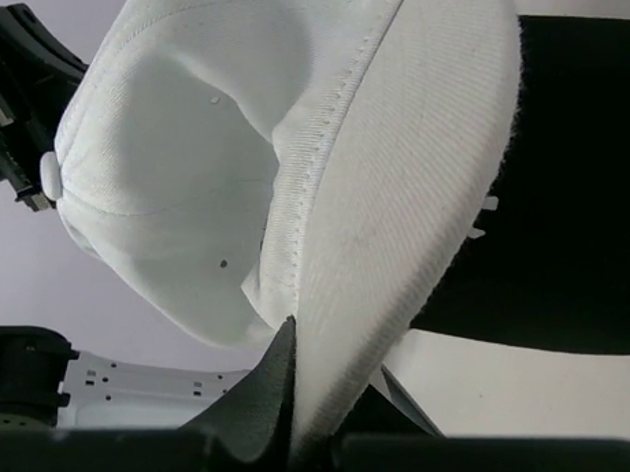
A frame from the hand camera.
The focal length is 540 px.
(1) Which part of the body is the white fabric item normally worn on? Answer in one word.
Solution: Head
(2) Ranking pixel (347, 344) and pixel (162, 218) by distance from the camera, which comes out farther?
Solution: pixel (162, 218)
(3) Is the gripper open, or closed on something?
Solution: Closed on the brim
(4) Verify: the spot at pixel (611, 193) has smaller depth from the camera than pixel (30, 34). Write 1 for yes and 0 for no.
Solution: 1
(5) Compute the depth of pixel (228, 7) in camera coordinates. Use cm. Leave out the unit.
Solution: 17.1
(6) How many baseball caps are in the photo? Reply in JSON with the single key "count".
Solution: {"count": 1}
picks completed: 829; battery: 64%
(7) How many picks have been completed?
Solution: 829 picks
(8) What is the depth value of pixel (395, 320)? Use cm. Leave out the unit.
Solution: 7.8
